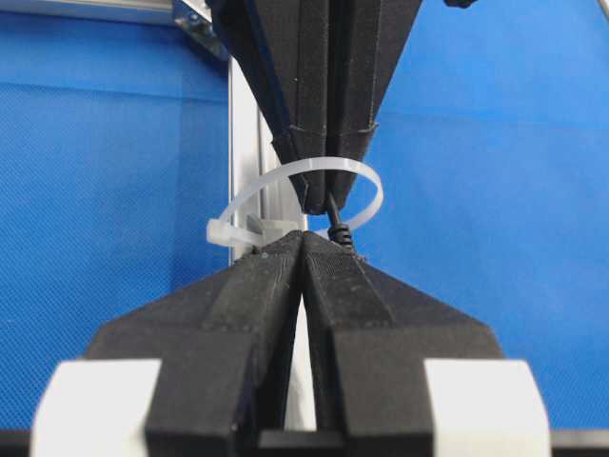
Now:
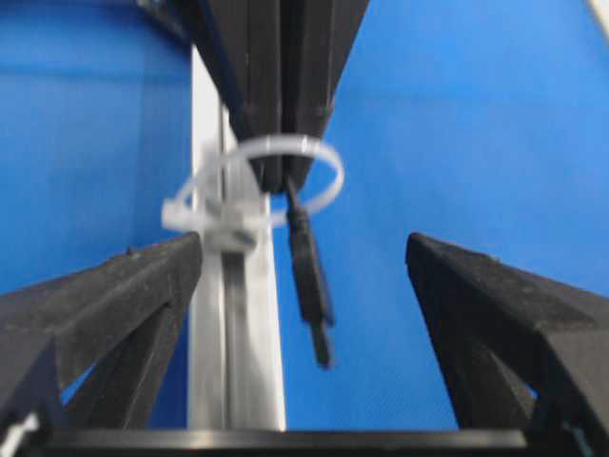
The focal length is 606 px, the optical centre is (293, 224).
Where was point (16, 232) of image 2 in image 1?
[63, 245]
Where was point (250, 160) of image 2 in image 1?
[294, 179]
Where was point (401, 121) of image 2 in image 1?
[429, 141]
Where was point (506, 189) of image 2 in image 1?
[533, 209]
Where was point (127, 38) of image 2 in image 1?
[166, 59]
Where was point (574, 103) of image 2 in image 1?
[598, 124]
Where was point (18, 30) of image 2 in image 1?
[63, 51]
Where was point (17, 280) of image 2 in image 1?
[65, 291]
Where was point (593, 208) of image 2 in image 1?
out of view
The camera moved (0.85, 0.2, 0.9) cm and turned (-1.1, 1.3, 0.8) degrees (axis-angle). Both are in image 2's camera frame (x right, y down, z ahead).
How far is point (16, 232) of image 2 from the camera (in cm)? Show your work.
Match in image 1: (63, 245)
Lens distortion: small
Corrected for the turn = (63, 245) rotated by (1.1, -1.3, -0.8) degrees = (47, 237)
Parallax in x = 47 - 16 = 31 px
Pixels from centre = 47 - 293 = -246 px
Depth = (focal length × move right - pixels from centre × move ahead) / parallax = (606 × 0.85 - (-246) × 0.9) / 31 = (515.1 - (-221.4)) / 31 = 736.5 / 31 = 23.8 cm
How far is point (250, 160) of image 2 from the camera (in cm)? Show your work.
Match in image 1: (294, 179)
Lens distortion: small
Corrected for the turn = (294, 179) rotated by (1.1, -1.3, -0.8) degrees = (280, 167)
Parallax in x = 280 - 250 = 30 px
Pixels from centre = 280 - 293 = -13 px
Depth = (focal length × move right - pixels from centre × move ahead) / parallax = (606 × 0.85 - (-13) × 0.9) / 30 = (515.1 - (-11.7)) / 30 = 526.8 / 30 = 17.6 cm
